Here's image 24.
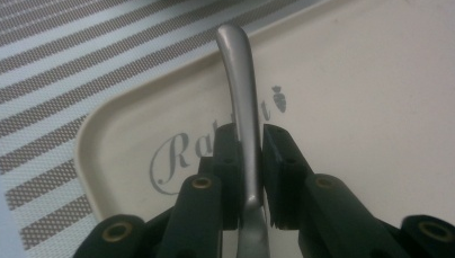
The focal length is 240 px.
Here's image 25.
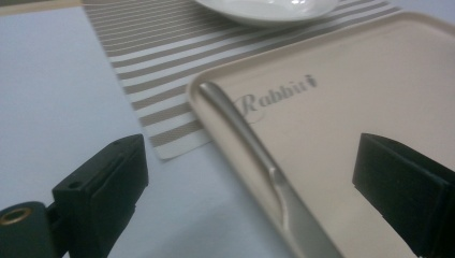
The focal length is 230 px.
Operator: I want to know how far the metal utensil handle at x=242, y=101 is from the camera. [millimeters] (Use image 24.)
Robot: 99 mm
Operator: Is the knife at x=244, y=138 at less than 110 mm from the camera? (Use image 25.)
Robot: no
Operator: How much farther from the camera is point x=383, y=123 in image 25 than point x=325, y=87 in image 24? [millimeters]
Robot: 30 mm
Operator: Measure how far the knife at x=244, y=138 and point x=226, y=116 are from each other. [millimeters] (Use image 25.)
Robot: 26 mm
